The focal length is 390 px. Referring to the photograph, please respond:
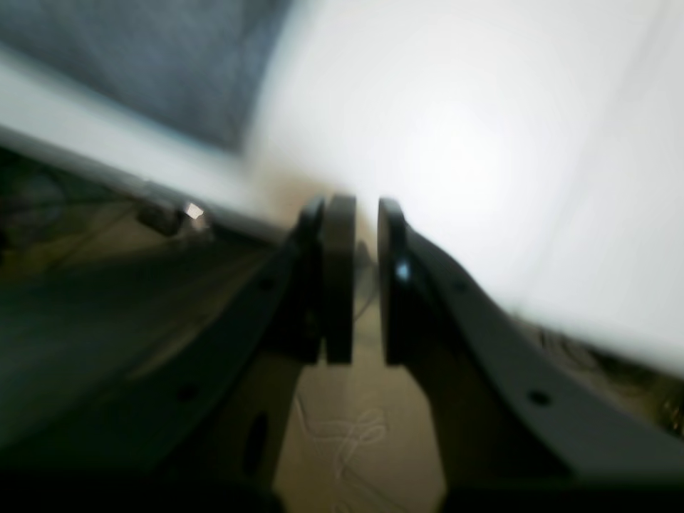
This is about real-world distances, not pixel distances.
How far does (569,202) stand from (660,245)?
45 mm

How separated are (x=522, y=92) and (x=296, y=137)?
0.317 feet

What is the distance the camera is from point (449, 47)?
15.6 cm

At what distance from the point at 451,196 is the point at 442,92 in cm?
4.3

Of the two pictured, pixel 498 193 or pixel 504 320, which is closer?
pixel 504 320

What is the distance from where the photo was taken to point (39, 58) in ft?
0.589

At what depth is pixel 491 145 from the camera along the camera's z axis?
0.163 m

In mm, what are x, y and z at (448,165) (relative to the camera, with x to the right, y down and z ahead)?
(46, -39, 167)

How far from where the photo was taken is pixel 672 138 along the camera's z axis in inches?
6.02

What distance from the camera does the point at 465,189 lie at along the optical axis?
169 millimetres

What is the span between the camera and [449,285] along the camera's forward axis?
0.267 ft

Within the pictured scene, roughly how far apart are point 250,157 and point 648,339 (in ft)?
0.660

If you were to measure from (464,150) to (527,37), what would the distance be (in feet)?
0.161

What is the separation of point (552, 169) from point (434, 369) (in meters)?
0.123

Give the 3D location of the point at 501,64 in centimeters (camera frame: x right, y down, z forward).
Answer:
(6.5, -7.8, 15.5)

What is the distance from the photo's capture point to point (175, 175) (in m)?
0.184

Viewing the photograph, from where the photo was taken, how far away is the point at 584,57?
15.1cm

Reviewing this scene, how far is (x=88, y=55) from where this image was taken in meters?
0.176

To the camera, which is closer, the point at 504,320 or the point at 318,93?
the point at 504,320

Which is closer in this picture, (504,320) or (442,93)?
(504,320)

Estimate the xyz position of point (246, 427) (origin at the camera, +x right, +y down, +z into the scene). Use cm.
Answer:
(-1.6, 2.8, 6.5)
